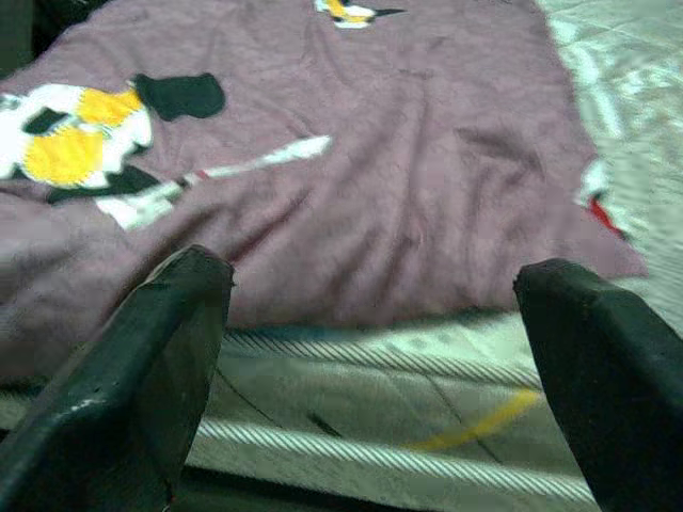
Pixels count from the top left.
What's the camera's distance to the spot at <487, 40>? Tell me briefly.
The spot at <487, 40> has a depth from the camera of 55.5 centimetres.
Say the depth of the spot at <298, 179>. Tell me briefly.
From where the picture was taken, the spot at <298, 179> is about 26.9 centimetres away.
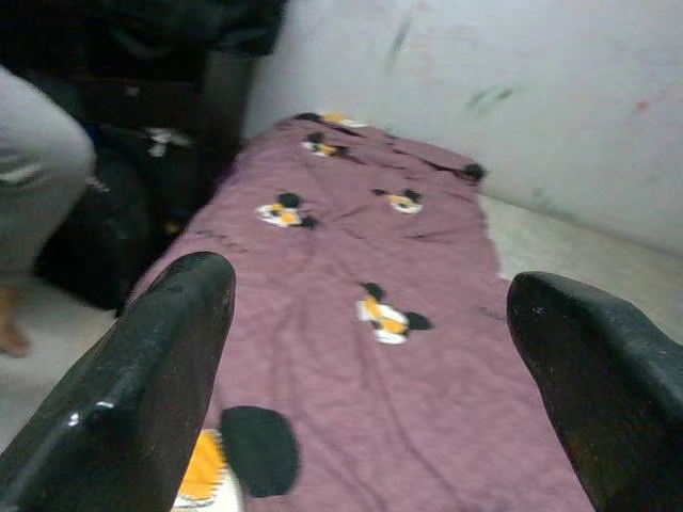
What's the camera's distance to the spot at <490, 266>? Tell me briefly.
The spot at <490, 266> has a depth from the camera of 93.0 centimetres.
Say the depth of the spot at <464, 419>. Tell me briefly.
From where the picture was taken, the spot at <464, 419> is about 56.5 centimetres away.
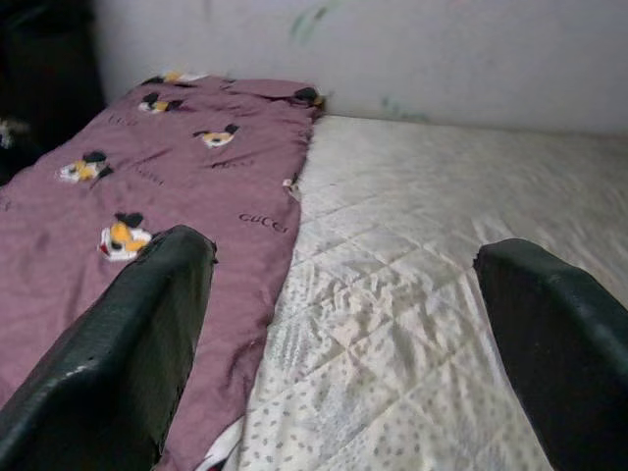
What's the camera's distance to the spot at <444, 231>? Tell me briefly.
The spot at <444, 231> has a depth from the camera of 82.6 centimetres.
Say the depth of the spot at <250, 441>. Tell me briefly.
From where the picture was taken, the spot at <250, 441> is about 45.5 centimetres away.
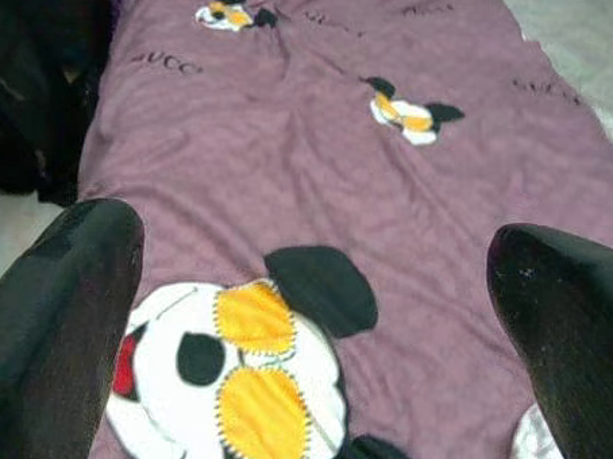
What's the camera's distance to the spot at <583, 37>? Tell me briefly.
The spot at <583, 37> has a depth from the camera of 101.4 centimetres.
Say the depth of the spot at <197, 228>. Tell me briefly.
From where the picture was taken, the spot at <197, 228> is about 50.7 centimetres away.
